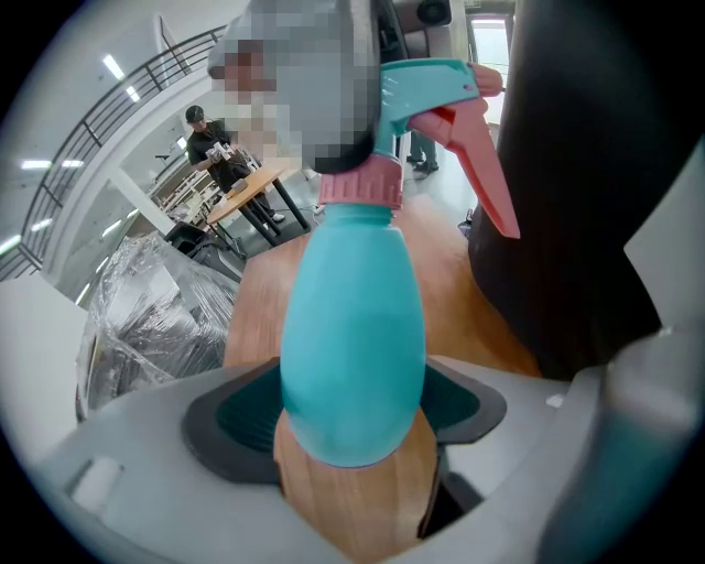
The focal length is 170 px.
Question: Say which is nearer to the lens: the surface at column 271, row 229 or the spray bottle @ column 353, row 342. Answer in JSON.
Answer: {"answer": "spray bottle @ column 353, row 342"}

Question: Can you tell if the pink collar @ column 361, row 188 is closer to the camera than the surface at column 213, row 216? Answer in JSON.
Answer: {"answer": true}

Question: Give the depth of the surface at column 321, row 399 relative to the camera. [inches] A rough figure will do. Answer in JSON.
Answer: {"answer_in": 2}

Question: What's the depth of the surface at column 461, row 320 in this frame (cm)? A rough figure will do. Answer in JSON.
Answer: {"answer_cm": 23}

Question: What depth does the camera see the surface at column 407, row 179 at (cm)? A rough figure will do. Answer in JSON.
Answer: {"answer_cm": 184}

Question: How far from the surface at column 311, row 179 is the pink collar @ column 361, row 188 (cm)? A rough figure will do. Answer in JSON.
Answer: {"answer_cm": 331}

